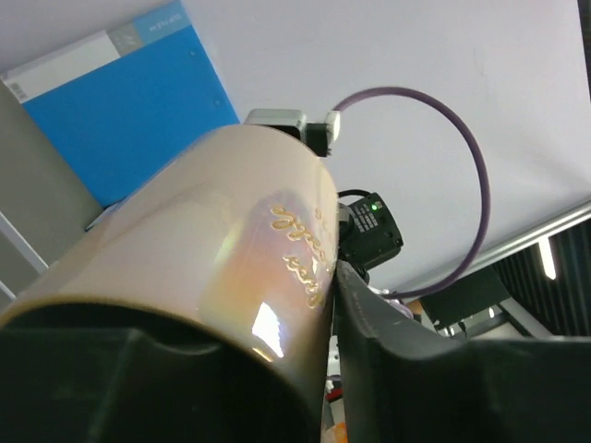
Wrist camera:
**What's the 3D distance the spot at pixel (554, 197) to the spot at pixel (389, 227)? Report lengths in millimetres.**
694 millimeters

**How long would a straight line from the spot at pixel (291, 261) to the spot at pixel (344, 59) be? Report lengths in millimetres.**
628 millimeters

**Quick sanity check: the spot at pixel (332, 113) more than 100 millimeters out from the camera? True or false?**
True

